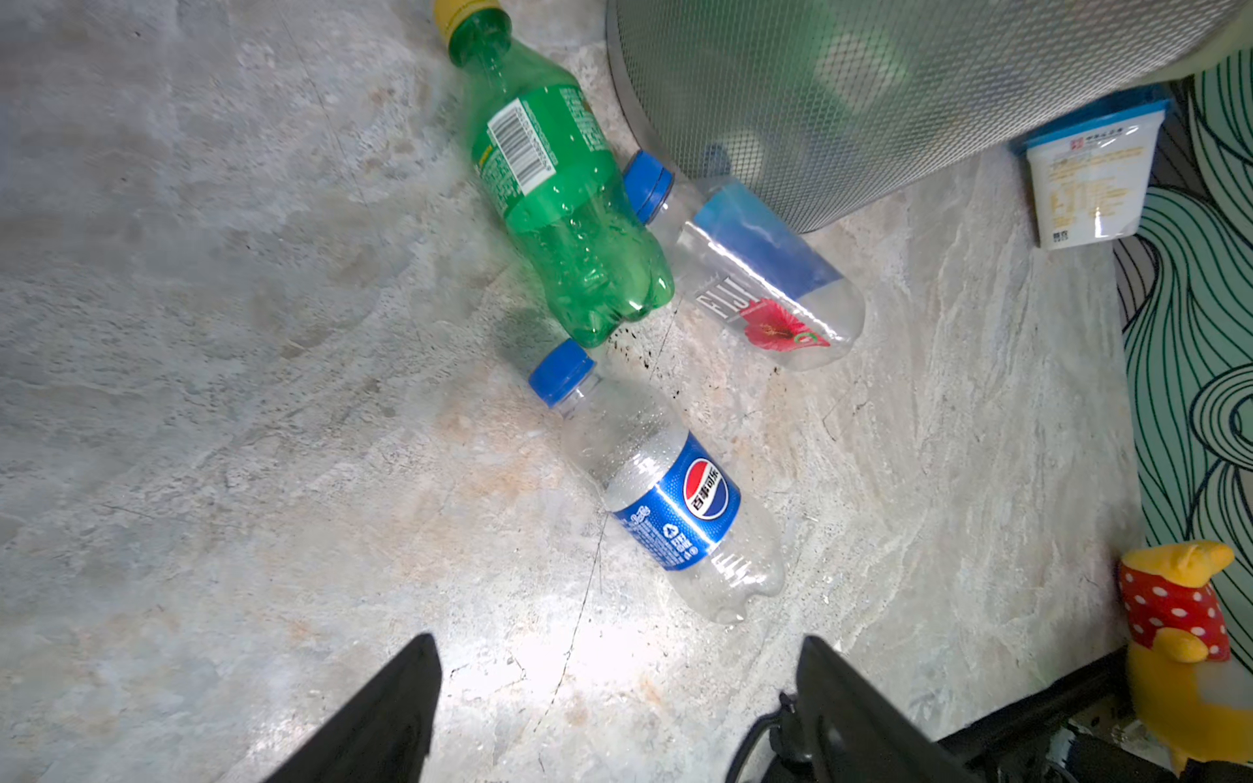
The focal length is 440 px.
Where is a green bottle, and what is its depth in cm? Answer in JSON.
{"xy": [541, 156], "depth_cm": 18.5}
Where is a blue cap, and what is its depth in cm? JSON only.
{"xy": [568, 365], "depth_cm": 20.4}
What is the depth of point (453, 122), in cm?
22.8
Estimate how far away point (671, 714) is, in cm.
25.3
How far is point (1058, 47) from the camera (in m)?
0.144
